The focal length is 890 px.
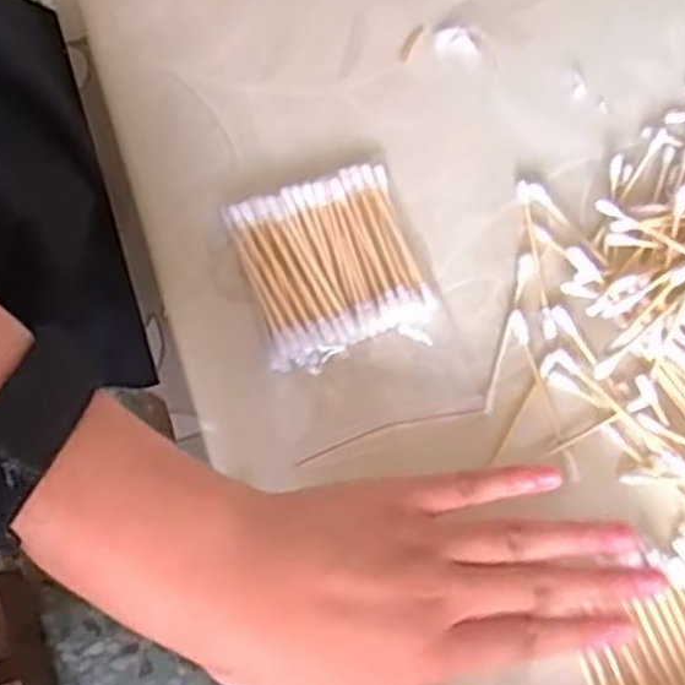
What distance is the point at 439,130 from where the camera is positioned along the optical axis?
384mm

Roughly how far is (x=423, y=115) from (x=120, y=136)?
0.132 metres

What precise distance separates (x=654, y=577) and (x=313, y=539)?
12.6 cm

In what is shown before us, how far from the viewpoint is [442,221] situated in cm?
37.4

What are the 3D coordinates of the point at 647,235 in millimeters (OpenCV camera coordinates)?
(124, -44, 357)

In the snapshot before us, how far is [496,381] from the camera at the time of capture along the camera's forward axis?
1.155 ft

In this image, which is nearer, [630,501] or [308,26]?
[630,501]

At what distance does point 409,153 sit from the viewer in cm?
38.1

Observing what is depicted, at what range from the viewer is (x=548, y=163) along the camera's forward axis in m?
0.378

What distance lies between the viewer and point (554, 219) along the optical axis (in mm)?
371

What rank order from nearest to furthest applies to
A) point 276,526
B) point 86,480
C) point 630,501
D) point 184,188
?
point 86,480 → point 276,526 → point 630,501 → point 184,188

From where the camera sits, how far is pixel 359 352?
1.171 feet

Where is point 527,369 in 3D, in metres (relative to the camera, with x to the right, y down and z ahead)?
(0.074, 0.011, 0.353)

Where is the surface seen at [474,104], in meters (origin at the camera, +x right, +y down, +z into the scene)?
(0.058, -0.105, 0.386)

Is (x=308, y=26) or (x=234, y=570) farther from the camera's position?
(x=308, y=26)

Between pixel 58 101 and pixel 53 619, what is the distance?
1.644 feet

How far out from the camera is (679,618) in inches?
12.75

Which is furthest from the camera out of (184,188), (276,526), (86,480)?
(184,188)

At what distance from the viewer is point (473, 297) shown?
0.364 metres

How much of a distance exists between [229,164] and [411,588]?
7.82 inches

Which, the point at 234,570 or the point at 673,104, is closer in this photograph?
the point at 234,570

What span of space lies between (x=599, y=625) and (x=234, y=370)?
6.56 inches

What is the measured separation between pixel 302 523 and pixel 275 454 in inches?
2.72
